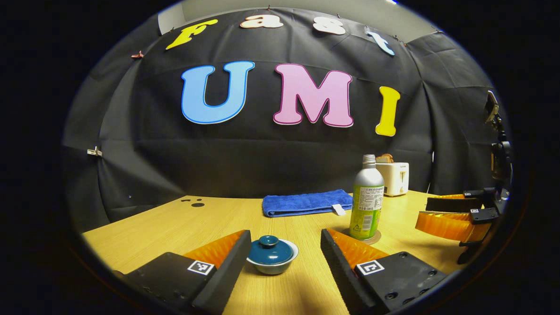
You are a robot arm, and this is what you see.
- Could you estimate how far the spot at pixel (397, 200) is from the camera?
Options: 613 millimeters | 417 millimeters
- 417 millimeters
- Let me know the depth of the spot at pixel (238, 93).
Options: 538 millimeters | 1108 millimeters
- 538 millimeters
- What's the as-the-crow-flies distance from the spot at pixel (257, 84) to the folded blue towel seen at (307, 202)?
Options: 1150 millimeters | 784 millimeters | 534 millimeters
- 534 millimeters
